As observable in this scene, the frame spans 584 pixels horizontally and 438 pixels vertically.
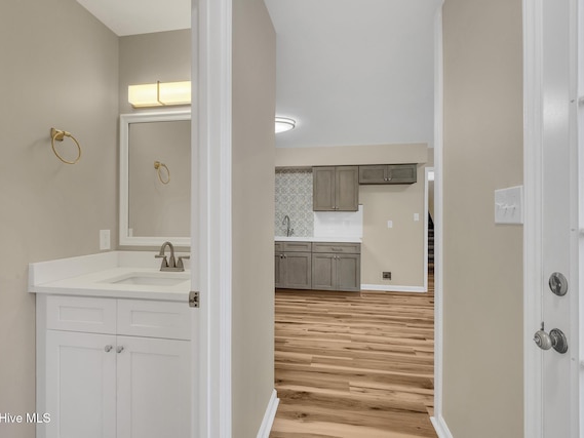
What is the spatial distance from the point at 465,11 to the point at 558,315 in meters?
1.31

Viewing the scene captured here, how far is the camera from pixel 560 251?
806mm

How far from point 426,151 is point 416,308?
2.31 meters

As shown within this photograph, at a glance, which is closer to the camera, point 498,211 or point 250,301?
point 498,211

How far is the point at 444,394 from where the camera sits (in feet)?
5.49

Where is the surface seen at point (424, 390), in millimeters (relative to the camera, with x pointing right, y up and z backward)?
(917, -1190, -2121)

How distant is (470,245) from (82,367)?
6.16 feet

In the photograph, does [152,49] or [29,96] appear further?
[152,49]

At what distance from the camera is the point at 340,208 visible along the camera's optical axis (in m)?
4.93

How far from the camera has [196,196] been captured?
108cm

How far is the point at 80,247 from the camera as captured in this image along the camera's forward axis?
1729 millimetres

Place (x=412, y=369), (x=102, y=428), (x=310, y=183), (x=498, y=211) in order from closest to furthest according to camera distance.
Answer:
(x=498, y=211) < (x=102, y=428) < (x=412, y=369) < (x=310, y=183)

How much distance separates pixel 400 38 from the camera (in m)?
2.05

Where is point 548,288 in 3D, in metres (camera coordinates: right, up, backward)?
(0.71, -0.19, -0.85)

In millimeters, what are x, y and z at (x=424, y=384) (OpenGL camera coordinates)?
(948, -1186, -2194)

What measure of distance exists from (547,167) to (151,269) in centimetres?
198

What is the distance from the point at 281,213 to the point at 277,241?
2.10 ft

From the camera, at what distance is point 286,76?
260 centimetres

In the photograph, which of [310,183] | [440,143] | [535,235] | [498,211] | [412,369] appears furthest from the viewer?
[310,183]

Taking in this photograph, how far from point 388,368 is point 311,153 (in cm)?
345

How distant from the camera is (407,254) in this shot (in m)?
4.96

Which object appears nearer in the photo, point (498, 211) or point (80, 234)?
point (498, 211)

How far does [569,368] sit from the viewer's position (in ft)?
2.55
